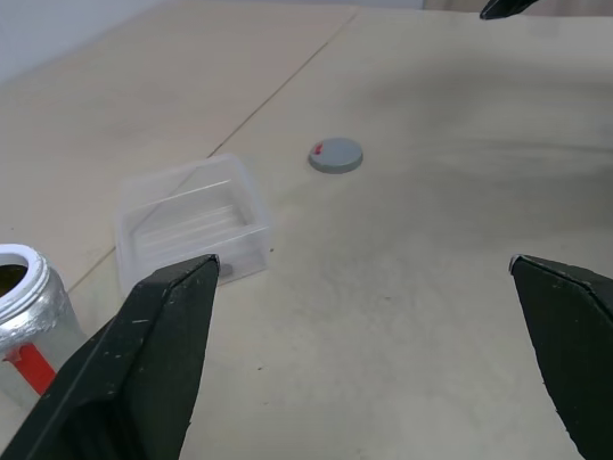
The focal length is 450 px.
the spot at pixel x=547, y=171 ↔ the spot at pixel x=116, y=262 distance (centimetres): 34.2
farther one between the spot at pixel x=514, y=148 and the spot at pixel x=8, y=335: spot at pixel x=514, y=148
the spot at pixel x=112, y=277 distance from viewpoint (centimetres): 31.8
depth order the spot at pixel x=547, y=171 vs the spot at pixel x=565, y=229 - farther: spot at pixel x=547, y=171
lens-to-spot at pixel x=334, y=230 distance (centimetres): 33.3
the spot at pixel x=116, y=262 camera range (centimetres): 32.9
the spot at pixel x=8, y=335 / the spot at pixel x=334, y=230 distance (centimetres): 21.1
